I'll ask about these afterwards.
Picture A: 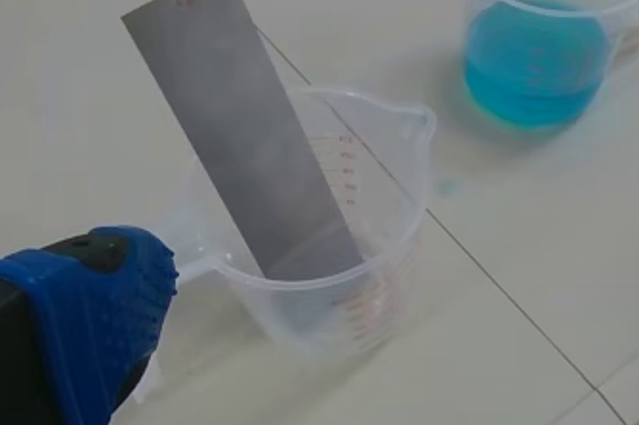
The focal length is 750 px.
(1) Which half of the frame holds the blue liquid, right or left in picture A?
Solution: right
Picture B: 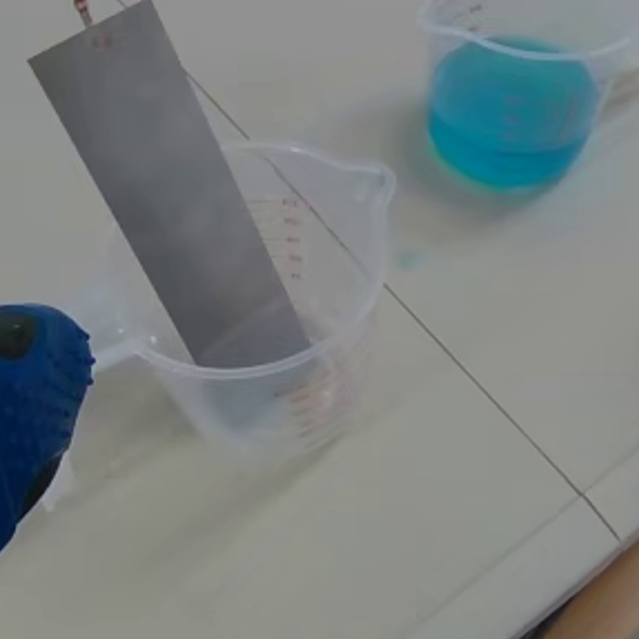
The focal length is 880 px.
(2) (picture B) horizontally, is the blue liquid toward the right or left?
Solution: right
